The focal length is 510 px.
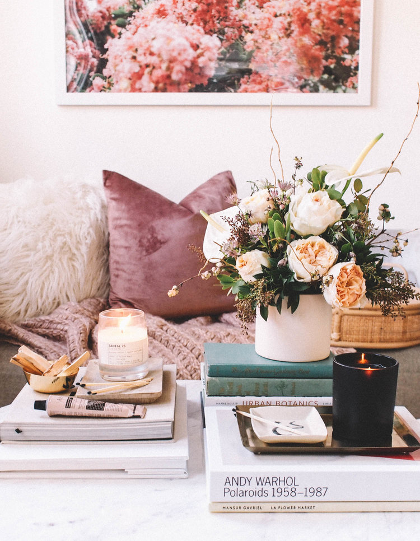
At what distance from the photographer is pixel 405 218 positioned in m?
2.32

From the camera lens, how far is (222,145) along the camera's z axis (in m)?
2.27

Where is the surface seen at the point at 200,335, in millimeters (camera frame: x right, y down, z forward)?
(-30, 195, 1548)

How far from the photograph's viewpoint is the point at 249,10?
2.17 meters

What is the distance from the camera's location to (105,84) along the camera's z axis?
7.18 feet

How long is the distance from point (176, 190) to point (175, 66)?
0.52 meters

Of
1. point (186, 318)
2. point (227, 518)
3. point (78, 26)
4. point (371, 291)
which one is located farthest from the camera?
point (78, 26)

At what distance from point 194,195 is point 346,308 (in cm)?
121

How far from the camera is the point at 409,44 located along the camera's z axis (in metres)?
2.23

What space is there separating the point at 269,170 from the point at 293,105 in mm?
295

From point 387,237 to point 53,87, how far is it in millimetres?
1537

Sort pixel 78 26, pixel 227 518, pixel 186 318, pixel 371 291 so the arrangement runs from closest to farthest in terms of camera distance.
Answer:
pixel 227 518, pixel 371 291, pixel 186 318, pixel 78 26

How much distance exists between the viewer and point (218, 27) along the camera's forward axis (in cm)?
217

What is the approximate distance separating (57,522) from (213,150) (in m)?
1.87

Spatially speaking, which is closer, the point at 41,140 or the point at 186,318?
the point at 186,318

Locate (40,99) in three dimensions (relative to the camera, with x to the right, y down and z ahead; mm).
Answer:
(-734, -742, 2229)

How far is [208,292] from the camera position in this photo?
1695 mm

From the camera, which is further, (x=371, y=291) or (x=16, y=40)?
(x=16, y=40)

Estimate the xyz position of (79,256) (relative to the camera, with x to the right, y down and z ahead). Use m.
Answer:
(-0.44, -0.05, 1.73)

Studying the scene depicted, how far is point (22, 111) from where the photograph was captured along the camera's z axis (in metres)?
2.24

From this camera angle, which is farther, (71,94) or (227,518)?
(71,94)

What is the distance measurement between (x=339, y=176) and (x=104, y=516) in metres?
0.57

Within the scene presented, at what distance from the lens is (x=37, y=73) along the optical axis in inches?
87.1
